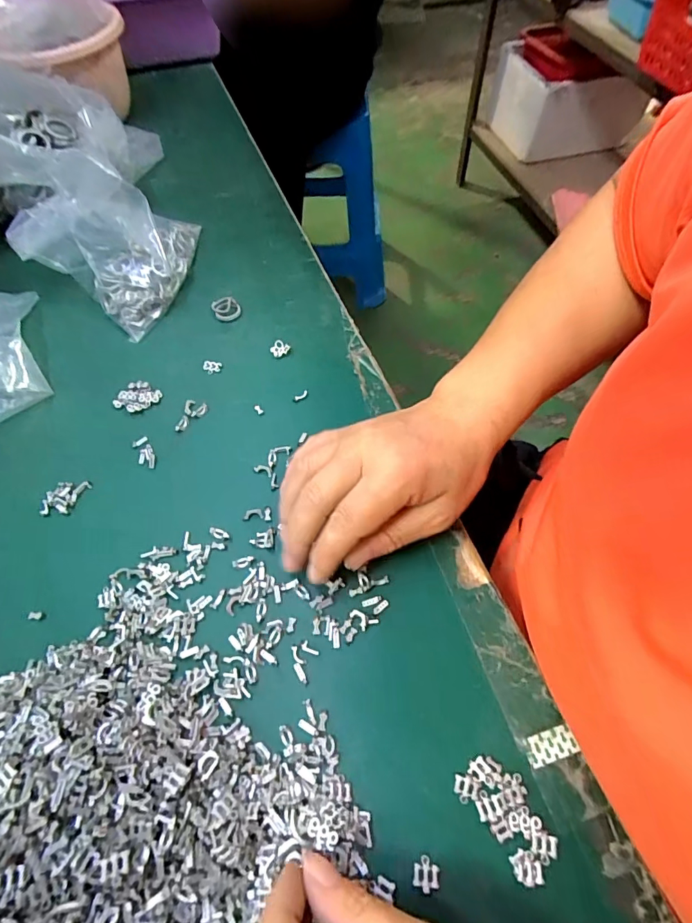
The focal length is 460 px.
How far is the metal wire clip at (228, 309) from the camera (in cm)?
38.7
